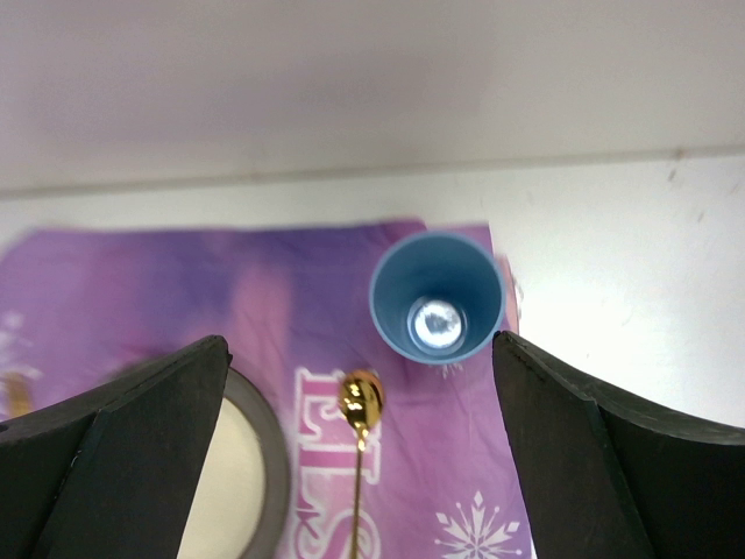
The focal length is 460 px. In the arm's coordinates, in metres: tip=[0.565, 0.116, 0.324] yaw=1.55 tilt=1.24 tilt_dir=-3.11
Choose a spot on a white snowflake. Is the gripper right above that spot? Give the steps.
White snowflake: pixel (477, 536)
Spot straight below the gripper: (416, 414)
Error right in the image ≈ 0.045 m
Error up in the image ≈ -0.095 m
Image right, in the arm's axes = (cos(yaw), sin(yaw)) = (cos(1.55), sin(1.55)) = (0.021, 1.000)
Image up, in the arm's axes = (-sin(yaw), cos(yaw)) = (-1.000, 0.021)
Move = error right × image right + error up × image up = 0.045 × (0.021, 1.000) + (-0.095) × (-1.000, 0.021) = (0.096, 0.043) m
New position = tip + move = (0.565, 0.116) + (0.096, 0.043) = (0.661, 0.159) m
Distance to move = √(0.096² + 0.043²) = 0.105 m
Lined up (within 0.02 m)? 0.105 ≥ 0.02, so no
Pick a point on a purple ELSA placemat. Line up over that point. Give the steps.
Purple ELSA placemat: pixel (94, 303)
Spot straight below the gripper: (416, 414)
Error right in the image ≈ -0.320 m
Error up in the image ≈ 0.112 m
Image right, in the arm's axes = (cos(yaw), sin(yaw)) = (cos(1.55), sin(1.55)) = (0.021, 1.000)
Image up, in the arm's axes = (-sin(yaw), cos(yaw)) = (-1.000, 0.021)
Move = error right × image right + error up × image up = -0.320 × (0.021, 1.000) + 0.112 × (-1.000, 0.021) = (-0.119, -0.318) m
New position = tip + move = (0.565, 0.116) + (-0.119, -0.318) = (0.446, -0.202) m
Distance to move = √((-0.119)² + (-0.318)²) = 0.340 m
Lined up already (within 0.02 m)? 0.340 ≥ 0.02, so no
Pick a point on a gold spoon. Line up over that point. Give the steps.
Gold spoon: pixel (361, 390)
Spot straight below the gripper: (416, 414)
Error right in the image ≈ -0.044 m
Error up in the image ≈ 0.019 m
Image right, in the arm's axes = (cos(yaw), sin(yaw)) = (cos(1.55), sin(1.55)) = (0.021, 1.000)
Image up, in the arm's axes = (-sin(yaw), cos(yaw)) = (-1.000, 0.021)
Move = error right × image right + error up × image up = -0.044 × (0.021, 1.000) + 0.019 × (-1.000, 0.021) = (-0.020, -0.044) m
New position = tip + move = (0.565, 0.116) + (-0.020, -0.044) = (0.545, 0.072) m
Distance to move = √((-0.020)² + (-0.044)²) = 0.048 m
Lined up already (within 0.02 m)? 0.048 ≥ 0.02, so no
